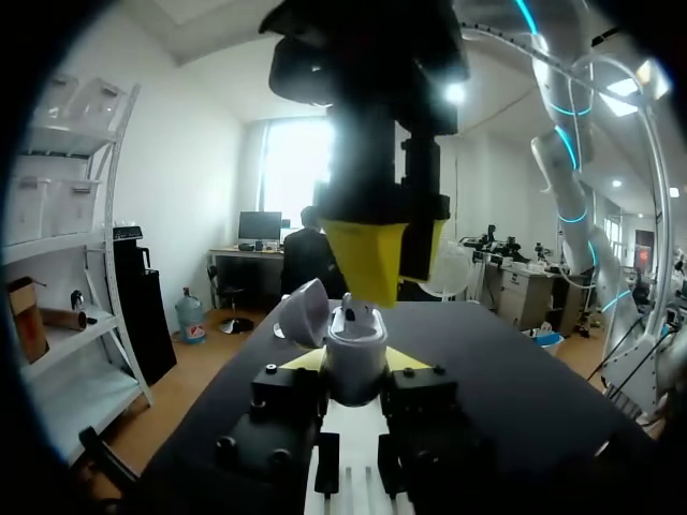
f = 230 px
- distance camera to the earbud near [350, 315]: 0.1 metres
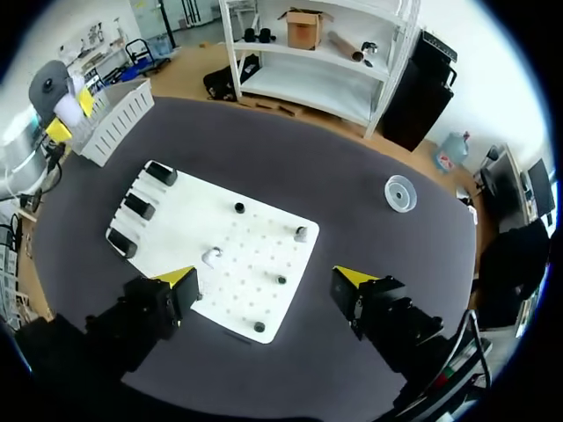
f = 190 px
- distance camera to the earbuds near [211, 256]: 0.2 metres
